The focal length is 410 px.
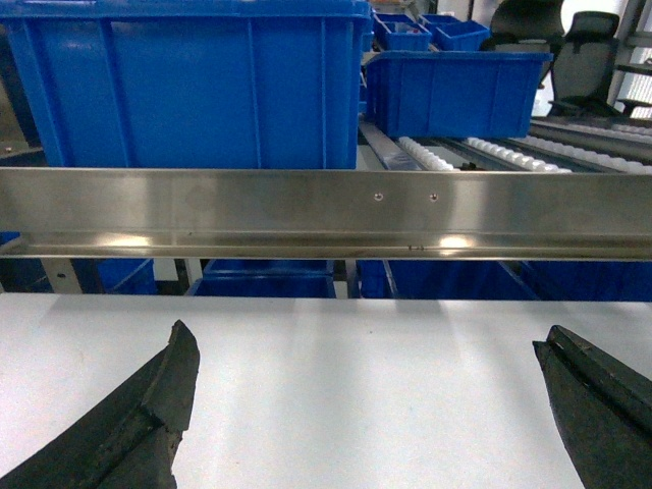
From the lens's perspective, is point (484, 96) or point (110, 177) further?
point (484, 96)

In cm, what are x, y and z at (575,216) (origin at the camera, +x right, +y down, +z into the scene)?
(25.7, -4.0, 44.7)

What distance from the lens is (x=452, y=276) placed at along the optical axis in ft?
4.13

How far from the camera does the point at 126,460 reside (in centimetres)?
6.9

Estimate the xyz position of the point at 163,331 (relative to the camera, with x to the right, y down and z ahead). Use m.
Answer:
(-0.204, 0.091, 0.477)

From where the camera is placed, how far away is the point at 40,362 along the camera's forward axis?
0.43 meters

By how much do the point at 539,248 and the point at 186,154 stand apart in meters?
0.40

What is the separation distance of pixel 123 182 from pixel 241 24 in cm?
19.5

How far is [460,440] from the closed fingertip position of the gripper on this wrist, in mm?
317

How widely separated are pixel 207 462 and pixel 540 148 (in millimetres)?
857

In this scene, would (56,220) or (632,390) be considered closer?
(632,390)

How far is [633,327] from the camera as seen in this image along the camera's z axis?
1.642 feet

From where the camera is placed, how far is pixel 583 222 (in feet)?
1.48

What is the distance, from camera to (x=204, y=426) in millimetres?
371

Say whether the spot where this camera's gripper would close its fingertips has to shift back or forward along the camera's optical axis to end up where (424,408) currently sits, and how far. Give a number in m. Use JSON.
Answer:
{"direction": "forward", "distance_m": 0.294}

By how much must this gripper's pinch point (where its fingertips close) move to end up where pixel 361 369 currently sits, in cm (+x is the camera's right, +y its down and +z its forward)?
(1.5, 10.0, 33.4)

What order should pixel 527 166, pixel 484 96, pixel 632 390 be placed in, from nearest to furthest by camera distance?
pixel 632 390, pixel 527 166, pixel 484 96

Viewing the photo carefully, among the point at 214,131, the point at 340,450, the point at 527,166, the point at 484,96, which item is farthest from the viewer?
the point at 484,96

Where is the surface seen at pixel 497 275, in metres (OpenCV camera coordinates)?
(0.466, 0.065, 1.209)

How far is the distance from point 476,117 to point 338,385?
2.386ft

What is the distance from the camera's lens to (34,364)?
43.2 cm

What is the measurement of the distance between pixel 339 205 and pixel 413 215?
0.260 feet

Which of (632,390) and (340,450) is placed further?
(340,450)

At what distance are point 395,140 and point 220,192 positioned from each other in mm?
597

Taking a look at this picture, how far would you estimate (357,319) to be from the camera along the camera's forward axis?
50.3cm

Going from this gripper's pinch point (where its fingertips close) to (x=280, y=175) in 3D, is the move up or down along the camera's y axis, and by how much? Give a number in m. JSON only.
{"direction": "up", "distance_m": 0.101}

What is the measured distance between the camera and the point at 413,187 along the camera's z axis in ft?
1.39
